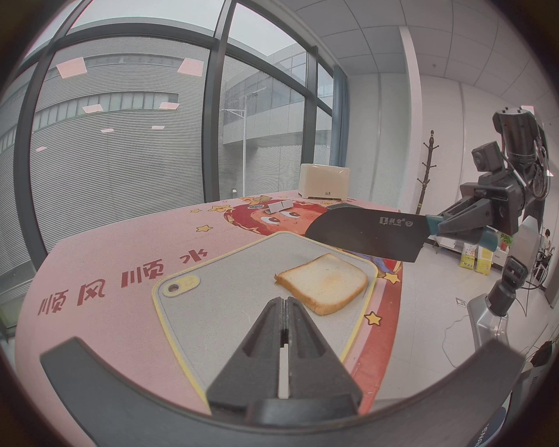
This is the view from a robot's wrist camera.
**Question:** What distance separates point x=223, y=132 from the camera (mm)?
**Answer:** 1110 mm

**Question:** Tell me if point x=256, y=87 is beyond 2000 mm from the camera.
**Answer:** No

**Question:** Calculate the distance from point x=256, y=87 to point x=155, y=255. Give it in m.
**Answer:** 1.723 m

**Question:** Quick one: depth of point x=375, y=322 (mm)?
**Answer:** 120 mm

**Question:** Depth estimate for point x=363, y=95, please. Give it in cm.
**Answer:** 203.1 cm

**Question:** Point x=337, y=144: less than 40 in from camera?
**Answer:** No

